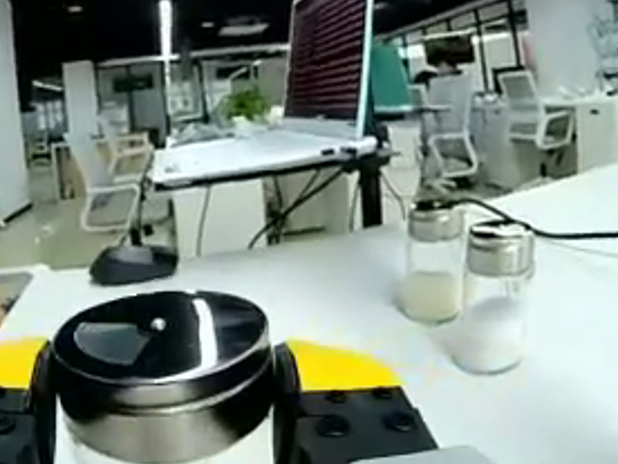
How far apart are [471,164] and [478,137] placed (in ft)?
4.66

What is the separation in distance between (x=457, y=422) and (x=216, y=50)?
5330 mm

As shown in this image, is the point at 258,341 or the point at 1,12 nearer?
the point at 258,341

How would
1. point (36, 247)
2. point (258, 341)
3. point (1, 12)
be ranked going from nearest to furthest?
point (258, 341)
point (36, 247)
point (1, 12)

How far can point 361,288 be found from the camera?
1.462ft

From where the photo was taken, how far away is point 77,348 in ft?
0.32

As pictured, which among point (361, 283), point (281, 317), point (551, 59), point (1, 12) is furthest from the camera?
point (551, 59)

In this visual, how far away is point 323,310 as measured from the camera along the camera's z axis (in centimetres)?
40.6

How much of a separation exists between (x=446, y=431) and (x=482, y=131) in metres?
4.04

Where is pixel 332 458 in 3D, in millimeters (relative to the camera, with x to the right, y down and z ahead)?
(6, 37, 71)

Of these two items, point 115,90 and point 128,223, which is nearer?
point 128,223

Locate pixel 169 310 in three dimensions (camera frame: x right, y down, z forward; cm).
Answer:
(-3.5, 2.1, 11.7)

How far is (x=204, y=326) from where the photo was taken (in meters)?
0.11

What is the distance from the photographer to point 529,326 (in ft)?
1.08

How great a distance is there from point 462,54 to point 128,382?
492.9cm

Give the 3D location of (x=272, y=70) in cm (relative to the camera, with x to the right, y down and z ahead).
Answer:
(-38.1, -180.4, 507.7)

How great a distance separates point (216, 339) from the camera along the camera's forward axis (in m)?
0.10

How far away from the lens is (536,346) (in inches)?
11.88

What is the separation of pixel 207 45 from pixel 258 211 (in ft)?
11.89

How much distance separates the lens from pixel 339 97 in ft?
1.95

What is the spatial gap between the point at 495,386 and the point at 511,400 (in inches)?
0.71

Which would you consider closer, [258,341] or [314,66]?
[258,341]

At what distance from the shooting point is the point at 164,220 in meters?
2.79
